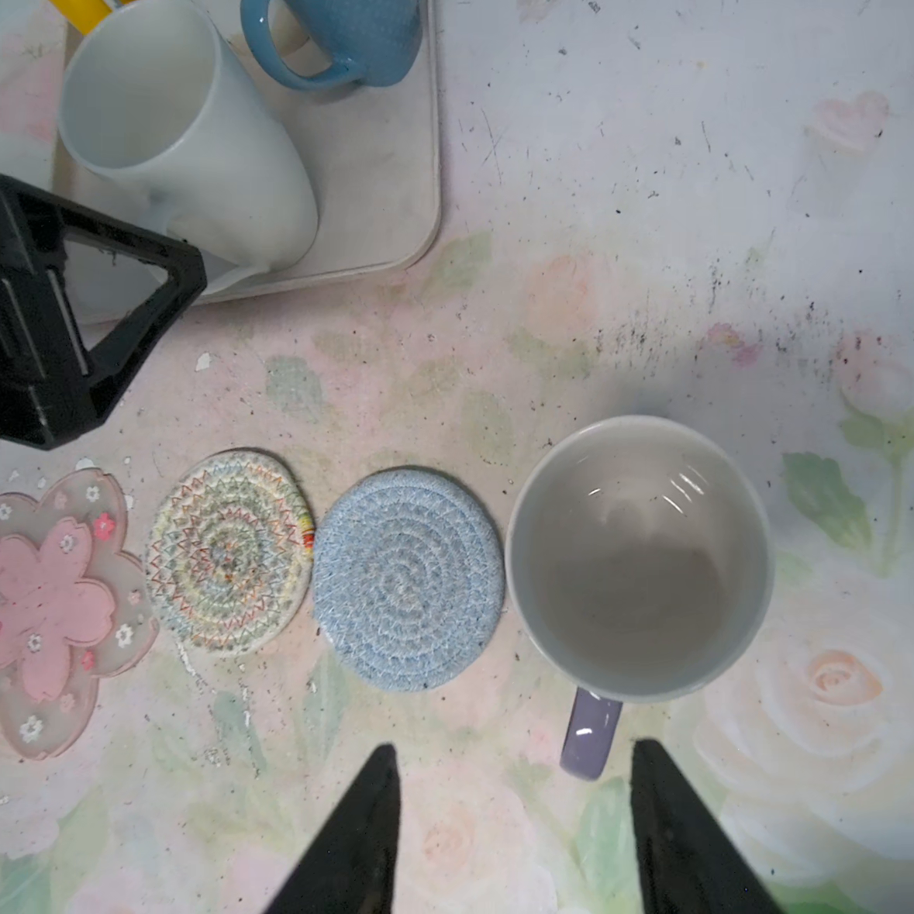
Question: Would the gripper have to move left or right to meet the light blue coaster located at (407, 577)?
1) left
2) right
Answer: 1)

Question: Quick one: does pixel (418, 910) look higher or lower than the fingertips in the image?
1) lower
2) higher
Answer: 1)

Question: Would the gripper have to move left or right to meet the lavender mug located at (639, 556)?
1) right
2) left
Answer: 1)

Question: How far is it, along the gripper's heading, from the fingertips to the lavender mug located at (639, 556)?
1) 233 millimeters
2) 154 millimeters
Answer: 2)

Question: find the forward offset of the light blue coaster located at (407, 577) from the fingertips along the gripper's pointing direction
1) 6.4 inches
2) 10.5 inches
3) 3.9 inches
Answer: 1)

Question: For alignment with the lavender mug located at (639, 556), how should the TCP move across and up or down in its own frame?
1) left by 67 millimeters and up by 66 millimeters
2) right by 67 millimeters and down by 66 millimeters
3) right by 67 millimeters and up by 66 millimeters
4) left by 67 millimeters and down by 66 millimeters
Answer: 2)

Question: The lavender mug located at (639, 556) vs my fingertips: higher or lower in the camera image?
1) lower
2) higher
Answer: 2)

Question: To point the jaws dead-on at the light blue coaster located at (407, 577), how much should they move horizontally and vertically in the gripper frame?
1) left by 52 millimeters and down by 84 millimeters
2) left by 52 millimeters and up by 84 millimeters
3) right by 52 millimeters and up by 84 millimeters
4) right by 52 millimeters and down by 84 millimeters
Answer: 1)

